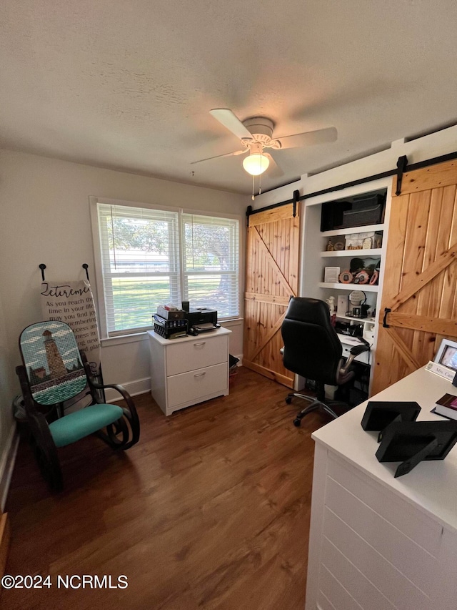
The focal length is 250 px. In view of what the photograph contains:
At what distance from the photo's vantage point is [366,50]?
3.59 ft

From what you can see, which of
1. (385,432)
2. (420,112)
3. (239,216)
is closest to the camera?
(385,432)

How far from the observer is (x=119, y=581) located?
1183 mm

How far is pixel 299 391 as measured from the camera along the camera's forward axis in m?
2.92

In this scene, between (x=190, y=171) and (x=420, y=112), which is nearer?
(x=420, y=112)

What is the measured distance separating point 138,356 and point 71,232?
4.80 ft

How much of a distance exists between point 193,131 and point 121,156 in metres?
0.84

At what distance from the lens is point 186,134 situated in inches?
71.5

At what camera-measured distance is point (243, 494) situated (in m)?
1.62

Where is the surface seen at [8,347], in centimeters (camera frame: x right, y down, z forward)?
(-192, 37, 216)

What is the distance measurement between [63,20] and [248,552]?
254cm

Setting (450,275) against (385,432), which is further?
(450,275)

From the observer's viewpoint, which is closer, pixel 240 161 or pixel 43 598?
pixel 43 598

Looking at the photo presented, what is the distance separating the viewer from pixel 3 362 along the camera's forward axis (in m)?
2.00

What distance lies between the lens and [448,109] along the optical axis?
152 centimetres

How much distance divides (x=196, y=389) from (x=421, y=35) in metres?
2.80

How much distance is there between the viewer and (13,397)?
221 centimetres

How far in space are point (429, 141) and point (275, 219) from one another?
4.94 ft

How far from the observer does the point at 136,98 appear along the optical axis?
56.2 inches

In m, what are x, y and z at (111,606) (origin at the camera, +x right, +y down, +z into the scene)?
(-0.52, 1.33, 1.09)

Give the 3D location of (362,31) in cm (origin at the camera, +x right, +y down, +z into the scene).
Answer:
(54, -111, 101)

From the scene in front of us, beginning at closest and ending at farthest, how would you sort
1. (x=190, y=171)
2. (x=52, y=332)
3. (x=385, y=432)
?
(x=385, y=432), (x=52, y=332), (x=190, y=171)

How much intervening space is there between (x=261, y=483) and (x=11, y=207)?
296cm
